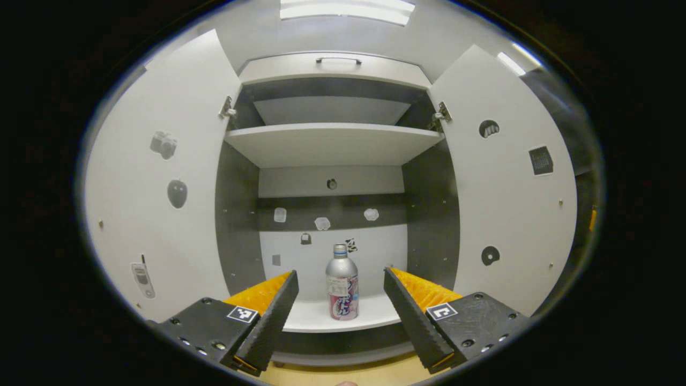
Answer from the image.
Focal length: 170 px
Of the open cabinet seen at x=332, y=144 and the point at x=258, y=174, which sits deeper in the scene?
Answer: the point at x=258, y=174
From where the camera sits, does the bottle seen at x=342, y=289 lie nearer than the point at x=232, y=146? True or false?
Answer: true
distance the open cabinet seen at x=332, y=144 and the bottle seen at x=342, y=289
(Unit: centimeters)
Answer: 34.1 cm
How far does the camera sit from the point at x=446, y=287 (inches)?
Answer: 11.6 in
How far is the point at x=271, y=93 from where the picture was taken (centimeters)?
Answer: 33.3 cm
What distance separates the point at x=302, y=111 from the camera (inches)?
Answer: 17.7 in
